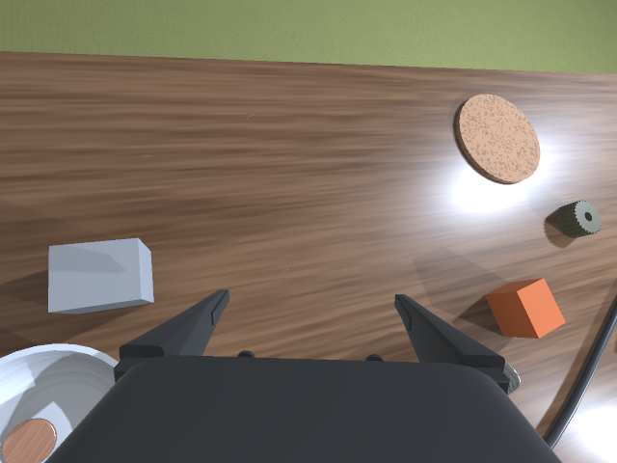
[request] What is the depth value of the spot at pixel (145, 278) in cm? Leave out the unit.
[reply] 17.6
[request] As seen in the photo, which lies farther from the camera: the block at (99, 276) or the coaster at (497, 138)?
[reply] coaster
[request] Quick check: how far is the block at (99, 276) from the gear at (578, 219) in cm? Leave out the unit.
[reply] 37.4
